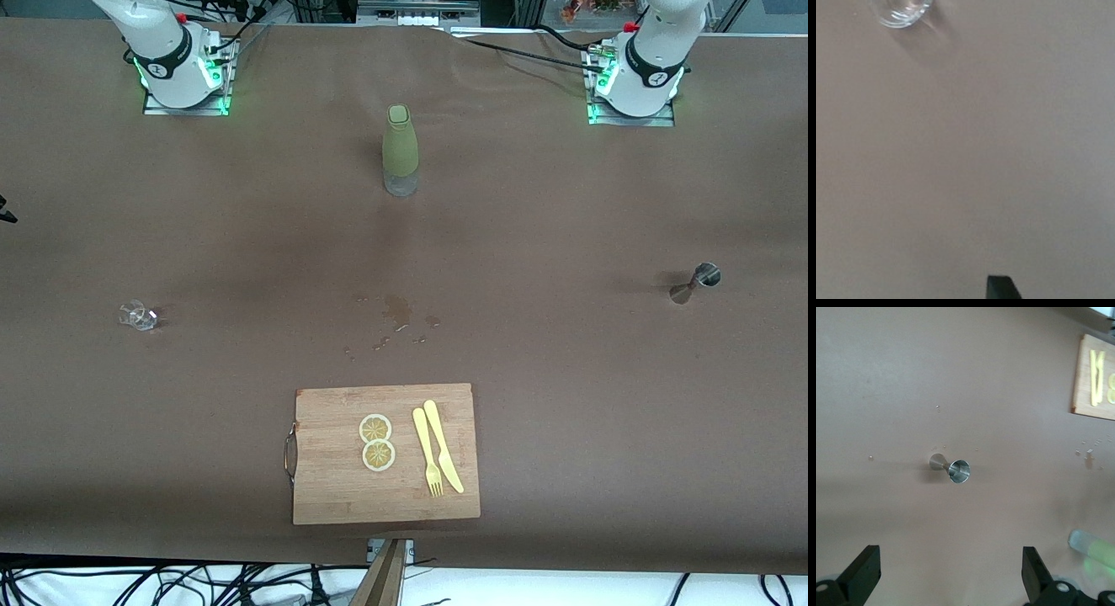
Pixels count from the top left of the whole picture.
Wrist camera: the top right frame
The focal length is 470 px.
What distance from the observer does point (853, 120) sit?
45.1 cm

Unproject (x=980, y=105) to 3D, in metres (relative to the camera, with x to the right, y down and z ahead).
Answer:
(0.013, -0.041, 0.438)

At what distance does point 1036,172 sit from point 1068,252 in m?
0.088

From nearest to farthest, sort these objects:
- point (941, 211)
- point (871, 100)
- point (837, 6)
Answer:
point (837, 6) → point (871, 100) → point (941, 211)

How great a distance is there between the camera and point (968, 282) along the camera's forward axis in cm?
50.3

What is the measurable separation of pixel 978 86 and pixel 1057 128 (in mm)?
80

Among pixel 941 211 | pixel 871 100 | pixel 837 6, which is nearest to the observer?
pixel 837 6

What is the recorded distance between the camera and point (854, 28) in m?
0.420

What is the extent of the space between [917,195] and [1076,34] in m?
0.210

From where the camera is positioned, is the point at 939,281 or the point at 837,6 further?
the point at 939,281

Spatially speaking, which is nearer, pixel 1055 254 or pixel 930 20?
pixel 930 20

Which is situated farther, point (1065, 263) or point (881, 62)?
point (1065, 263)

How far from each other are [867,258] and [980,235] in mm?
124

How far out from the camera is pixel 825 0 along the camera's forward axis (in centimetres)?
41.3

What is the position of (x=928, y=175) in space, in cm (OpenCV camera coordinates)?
(-3.7, 2.5, 46.6)

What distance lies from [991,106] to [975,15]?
8.3cm

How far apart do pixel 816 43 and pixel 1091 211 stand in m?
0.302

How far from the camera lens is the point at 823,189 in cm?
48.0

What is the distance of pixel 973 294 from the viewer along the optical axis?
20.01 inches

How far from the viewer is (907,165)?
1.521 feet

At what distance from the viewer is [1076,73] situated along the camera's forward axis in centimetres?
42.4

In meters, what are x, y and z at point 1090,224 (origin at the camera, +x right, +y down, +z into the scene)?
(0.114, 0.069, 0.471)

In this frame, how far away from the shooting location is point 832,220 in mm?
492
